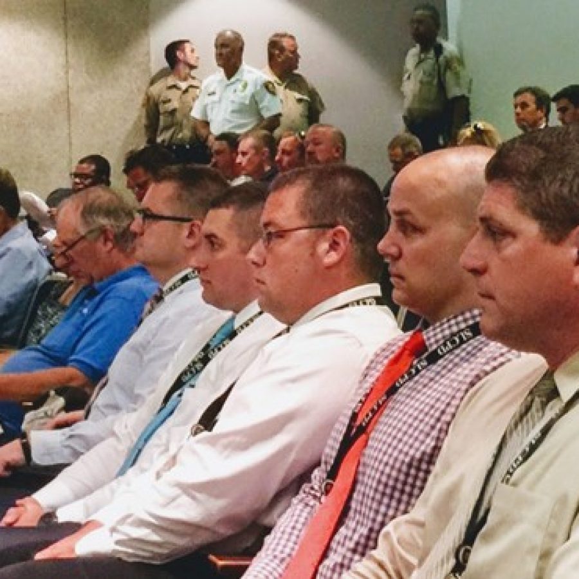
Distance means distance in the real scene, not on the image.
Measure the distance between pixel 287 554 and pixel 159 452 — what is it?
1216 millimetres

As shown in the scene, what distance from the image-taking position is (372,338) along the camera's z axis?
4.09 meters

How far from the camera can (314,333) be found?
162 inches

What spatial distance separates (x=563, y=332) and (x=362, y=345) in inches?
53.0

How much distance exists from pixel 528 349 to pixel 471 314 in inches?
30.6

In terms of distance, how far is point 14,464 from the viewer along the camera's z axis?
5737mm

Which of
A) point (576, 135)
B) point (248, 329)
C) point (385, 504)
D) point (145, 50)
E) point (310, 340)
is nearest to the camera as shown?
point (576, 135)

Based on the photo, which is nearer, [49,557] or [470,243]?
[470,243]

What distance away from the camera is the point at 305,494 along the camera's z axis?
3.89 m

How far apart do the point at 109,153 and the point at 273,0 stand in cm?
197

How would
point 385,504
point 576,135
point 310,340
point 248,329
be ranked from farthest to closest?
point 248,329 > point 310,340 > point 385,504 > point 576,135

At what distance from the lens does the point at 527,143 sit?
273cm

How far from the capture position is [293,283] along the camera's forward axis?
171 inches

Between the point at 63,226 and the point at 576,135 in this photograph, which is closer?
the point at 576,135

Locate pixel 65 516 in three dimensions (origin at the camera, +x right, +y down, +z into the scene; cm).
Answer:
(-50, 51, 497)

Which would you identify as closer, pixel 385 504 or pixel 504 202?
pixel 504 202

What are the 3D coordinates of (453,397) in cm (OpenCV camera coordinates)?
(25, 16, 338)

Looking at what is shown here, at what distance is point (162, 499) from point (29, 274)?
168 inches

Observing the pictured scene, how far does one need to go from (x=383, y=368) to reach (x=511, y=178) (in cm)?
107

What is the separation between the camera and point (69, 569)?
13.3ft

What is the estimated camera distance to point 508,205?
2.74 m

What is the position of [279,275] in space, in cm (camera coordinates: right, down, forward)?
(-2, -3, 438)

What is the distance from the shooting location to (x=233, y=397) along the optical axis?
13.7ft
